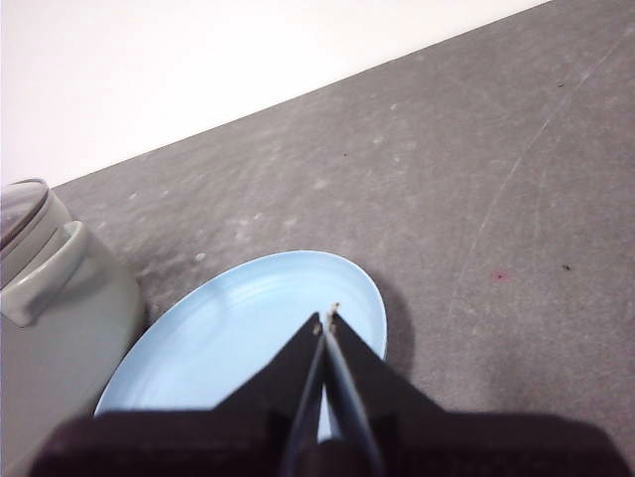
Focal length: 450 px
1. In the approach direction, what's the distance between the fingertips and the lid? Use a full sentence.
Depth-wise, along the approach, the lid lies in front of the fingers by 231 millimetres.
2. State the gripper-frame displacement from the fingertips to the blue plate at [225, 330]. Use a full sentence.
Expressed in the hand's own frame, the displacement to the blue plate is 76 millimetres left, 118 millimetres down and 178 millimetres forward.
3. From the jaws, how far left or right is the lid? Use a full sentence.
With respect to the gripper tips, the lateral displacement of the lid is 240 millimetres left.
